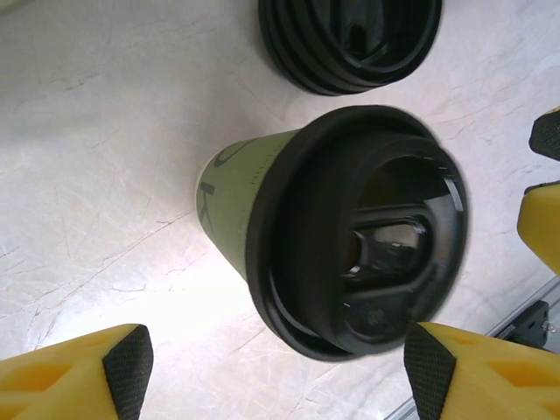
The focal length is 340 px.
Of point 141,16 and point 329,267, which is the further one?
point 141,16

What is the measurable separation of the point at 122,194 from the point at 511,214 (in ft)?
1.31

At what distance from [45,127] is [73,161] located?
1.9cm

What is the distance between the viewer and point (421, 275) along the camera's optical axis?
11.5 centimetres

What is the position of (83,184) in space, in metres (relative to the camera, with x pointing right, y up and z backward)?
(-0.093, 0.013, -0.166)

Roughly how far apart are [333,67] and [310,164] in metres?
0.09

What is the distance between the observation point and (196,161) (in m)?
0.19

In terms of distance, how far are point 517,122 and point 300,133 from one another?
358mm

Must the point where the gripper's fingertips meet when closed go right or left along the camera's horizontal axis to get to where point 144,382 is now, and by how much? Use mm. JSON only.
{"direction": "left", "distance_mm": 35}

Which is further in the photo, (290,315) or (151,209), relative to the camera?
(151,209)

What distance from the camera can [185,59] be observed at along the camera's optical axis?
180mm

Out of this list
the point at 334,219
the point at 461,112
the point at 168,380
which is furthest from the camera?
the point at 461,112

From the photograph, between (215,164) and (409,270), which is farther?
(215,164)

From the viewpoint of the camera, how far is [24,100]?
14.9 cm

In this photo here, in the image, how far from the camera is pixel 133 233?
0.18 m

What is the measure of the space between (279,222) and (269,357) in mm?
175

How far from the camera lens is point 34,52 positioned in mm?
148

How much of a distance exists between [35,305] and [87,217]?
0.160 ft

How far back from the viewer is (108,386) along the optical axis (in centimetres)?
7.1

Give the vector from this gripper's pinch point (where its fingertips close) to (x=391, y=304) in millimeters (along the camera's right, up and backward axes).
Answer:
(37, 5, -17)

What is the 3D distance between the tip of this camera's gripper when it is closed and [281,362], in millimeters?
174

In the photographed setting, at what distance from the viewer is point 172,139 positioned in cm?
18.4

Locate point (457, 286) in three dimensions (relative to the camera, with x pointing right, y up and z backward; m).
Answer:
(0.187, -0.077, -0.349)

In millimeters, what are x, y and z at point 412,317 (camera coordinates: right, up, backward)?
(47, -36, -116)

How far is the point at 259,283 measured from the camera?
0.10 meters

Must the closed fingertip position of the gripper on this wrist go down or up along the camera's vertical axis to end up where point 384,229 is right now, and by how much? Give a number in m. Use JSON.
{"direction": "up", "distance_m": 0.030}

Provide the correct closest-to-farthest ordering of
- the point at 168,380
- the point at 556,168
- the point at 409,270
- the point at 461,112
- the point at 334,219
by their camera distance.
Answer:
the point at 334,219 < the point at 409,270 < the point at 168,380 < the point at 461,112 < the point at 556,168
